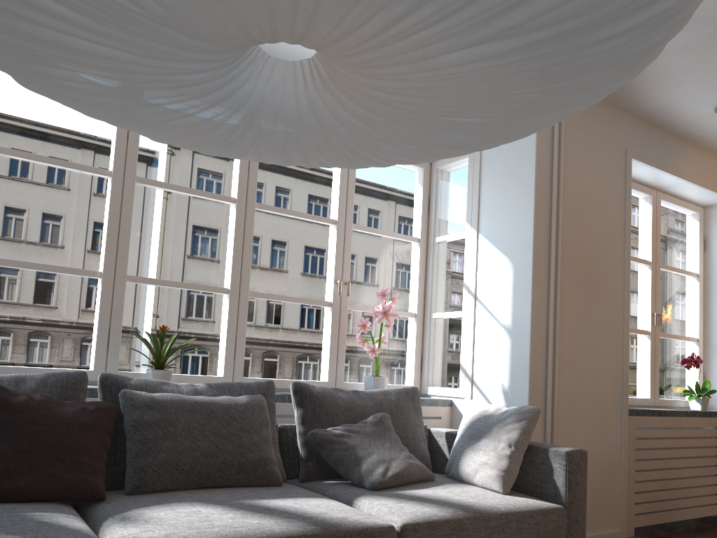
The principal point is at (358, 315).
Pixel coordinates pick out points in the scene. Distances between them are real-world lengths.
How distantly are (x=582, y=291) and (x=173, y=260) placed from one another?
5182cm

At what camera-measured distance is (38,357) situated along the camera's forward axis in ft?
170

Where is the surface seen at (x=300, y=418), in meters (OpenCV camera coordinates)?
(-0.29, 0.51, 3.05)

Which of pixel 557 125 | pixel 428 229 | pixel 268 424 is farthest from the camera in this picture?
pixel 428 229

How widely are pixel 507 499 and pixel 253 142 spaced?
2000 millimetres

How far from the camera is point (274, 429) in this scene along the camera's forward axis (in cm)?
295

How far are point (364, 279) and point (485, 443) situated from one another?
50.8 metres

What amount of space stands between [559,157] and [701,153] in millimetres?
1741

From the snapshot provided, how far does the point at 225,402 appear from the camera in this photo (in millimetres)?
2715

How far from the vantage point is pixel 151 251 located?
88.1ft

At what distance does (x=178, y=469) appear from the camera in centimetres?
243

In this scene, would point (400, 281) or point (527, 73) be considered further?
point (400, 281)

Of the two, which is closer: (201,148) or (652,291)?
(201,148)

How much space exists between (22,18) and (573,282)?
3365 millimetres

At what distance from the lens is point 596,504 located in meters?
3.80

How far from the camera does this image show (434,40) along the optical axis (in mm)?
947

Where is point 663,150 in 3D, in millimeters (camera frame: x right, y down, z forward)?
(2175, -1179, 4416)

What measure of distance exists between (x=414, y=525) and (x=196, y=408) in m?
1.02

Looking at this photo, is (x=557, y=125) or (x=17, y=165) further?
(x=17, y=165)

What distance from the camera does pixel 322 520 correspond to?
7.11ft

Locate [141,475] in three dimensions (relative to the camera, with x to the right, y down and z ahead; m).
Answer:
(-0.82, 0.61, 2.35)

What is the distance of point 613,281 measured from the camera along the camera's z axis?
4.01 meters

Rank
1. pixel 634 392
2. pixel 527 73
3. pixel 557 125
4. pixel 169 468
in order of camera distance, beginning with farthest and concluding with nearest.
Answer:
pixel 634 392 > pixel 557 125 > pixel 169 468 > pixel 527 73
